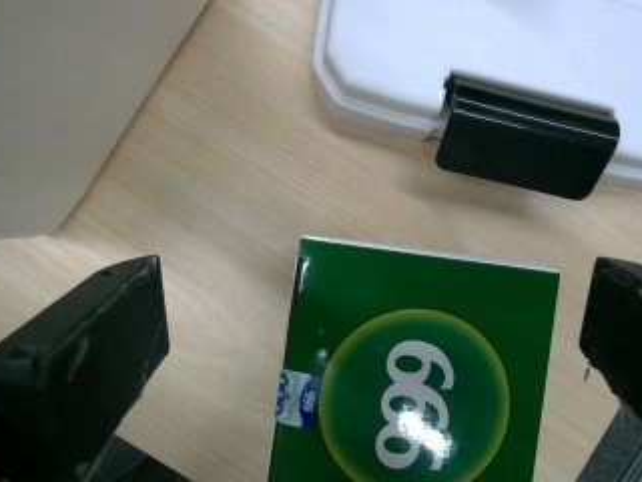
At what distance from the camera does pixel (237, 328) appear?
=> Around 19.8 centimeters.
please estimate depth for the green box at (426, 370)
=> Looks like 12.1 centimeters.
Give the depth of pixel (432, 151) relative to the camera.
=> Approximately 19.8 centimeters.
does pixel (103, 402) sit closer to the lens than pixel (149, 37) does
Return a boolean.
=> true
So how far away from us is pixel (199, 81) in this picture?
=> 19.7 centimeters.
